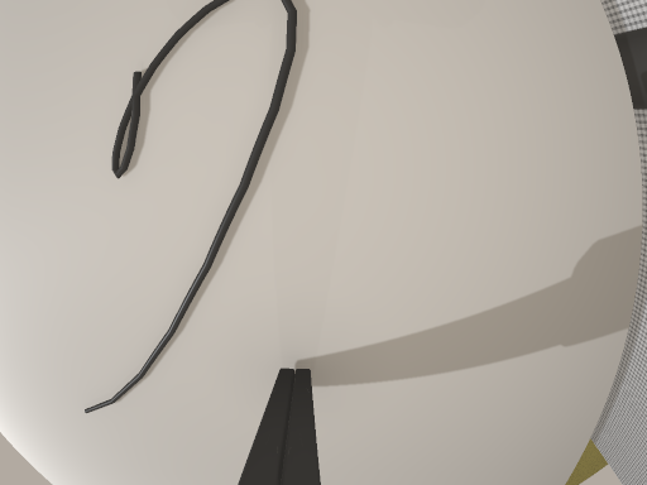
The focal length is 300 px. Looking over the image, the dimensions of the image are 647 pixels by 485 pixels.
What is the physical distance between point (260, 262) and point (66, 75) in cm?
12.6

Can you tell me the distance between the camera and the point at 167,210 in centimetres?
10.5

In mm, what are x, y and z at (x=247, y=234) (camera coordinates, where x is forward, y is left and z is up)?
(108, 28, 3)

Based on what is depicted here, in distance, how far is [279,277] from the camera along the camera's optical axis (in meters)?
0.113

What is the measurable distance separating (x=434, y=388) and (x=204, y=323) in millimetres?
115

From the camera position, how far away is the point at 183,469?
0.534 ft

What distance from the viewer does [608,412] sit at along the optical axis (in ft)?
1.180

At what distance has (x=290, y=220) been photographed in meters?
0.106

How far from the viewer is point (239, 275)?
0.113 m

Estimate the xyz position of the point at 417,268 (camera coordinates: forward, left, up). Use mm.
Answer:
(112, -36, -10)

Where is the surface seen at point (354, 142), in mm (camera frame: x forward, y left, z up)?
(98, -11, 34)

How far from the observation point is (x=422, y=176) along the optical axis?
0.102 metres

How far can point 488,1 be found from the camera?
0.259 ft

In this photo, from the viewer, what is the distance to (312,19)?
0.084m
